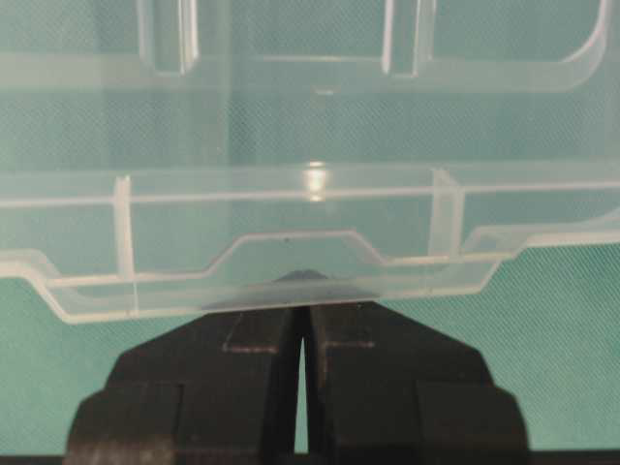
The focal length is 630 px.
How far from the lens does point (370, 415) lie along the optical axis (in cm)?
7.5

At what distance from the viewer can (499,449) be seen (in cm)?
7.0

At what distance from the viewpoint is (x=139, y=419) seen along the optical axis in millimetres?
72

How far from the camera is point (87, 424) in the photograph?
7.1 cm

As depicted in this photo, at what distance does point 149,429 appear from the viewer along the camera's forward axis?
71 millimetres

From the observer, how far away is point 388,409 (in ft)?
0.25

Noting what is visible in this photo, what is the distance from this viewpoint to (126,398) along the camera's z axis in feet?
0.25
